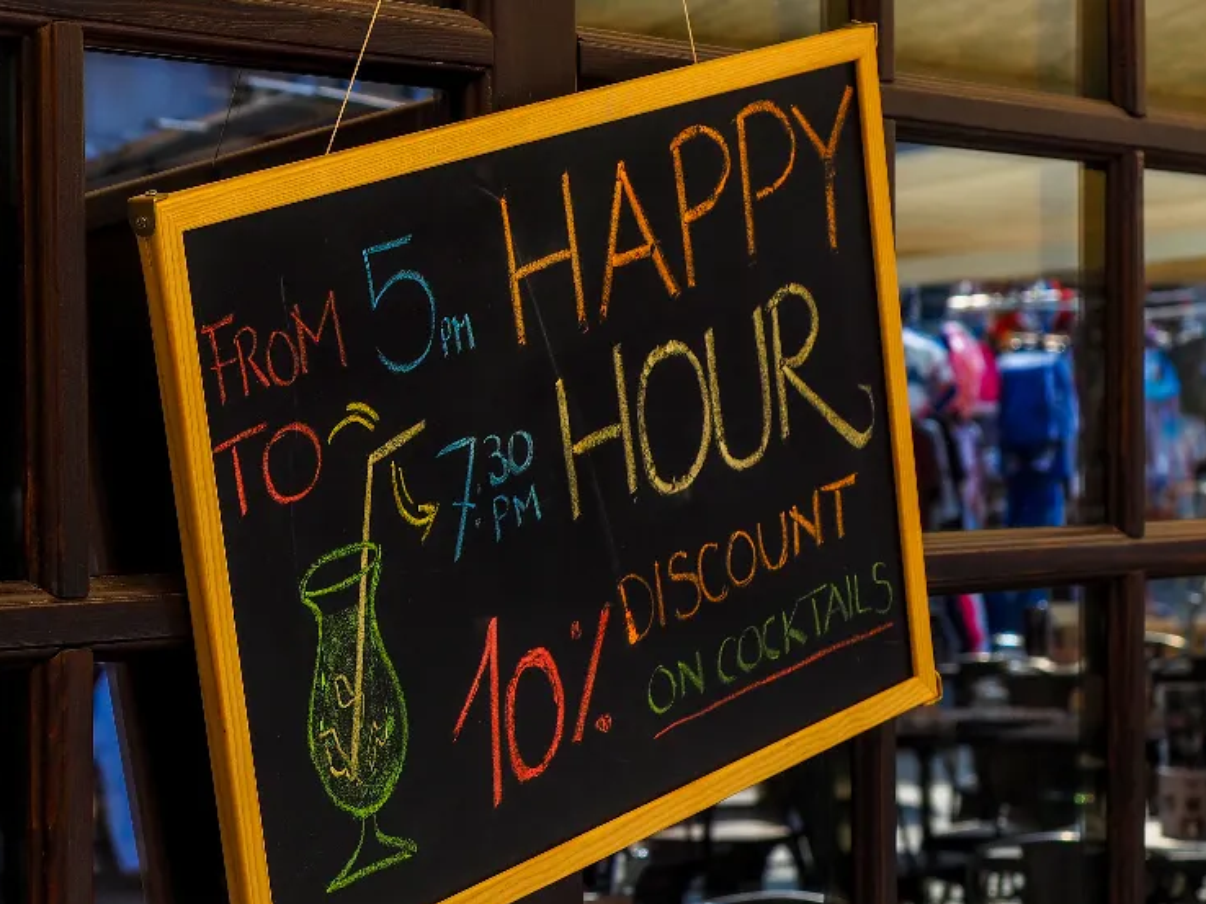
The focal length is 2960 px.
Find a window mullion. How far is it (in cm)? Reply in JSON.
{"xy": [51, 303], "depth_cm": 215.3}
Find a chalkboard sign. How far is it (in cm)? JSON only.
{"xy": [531, 491], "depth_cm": 233.8}
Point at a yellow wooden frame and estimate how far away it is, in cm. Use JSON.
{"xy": [209, 528], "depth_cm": 211.8}
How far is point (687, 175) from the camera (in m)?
2.468
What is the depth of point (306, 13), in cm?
229.4
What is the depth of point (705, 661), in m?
2.487
